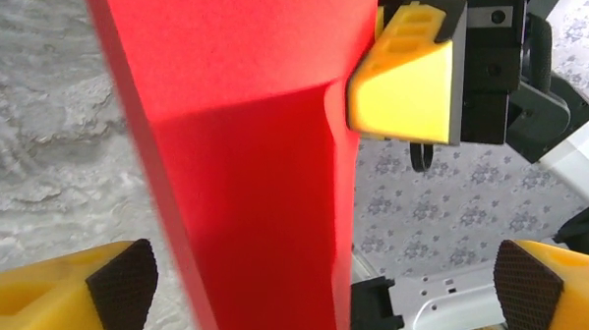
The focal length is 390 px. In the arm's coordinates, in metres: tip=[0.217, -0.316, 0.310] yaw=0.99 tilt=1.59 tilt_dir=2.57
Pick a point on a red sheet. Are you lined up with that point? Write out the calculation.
Red sheet: pixel (187, 8)
Where the gripper would land if lowered straight down: below the picture
Error right in the picture ~ -0.061 m
Error up in the picture ~ 0.004 m
Picture right, in the arm's axes = (cos(yaw), sin(yaw)) = (cos(0.99), sin(0.99)) = (0.549, 0.836)
Picture up, in the arm's axes = (-sin(yaw), cos(yaw)) = (-0.836, 0.549)
Move = error right * picture right + error up * picture up = -0.061 * (0.549, 0.836) + 0.004 * (-0.836, 0.549) = (-0.037, -0.049) m
New position = tip + move = (0.217, -0.316) + (-0.037, -0.049) = (0.180, -0.365) m
Length of the move = sqrt((-0.037)**2 + (-0.049)**2) = 0.061 m
Lined up (within 0.02 m)? 0.061 >= 0.02, so no
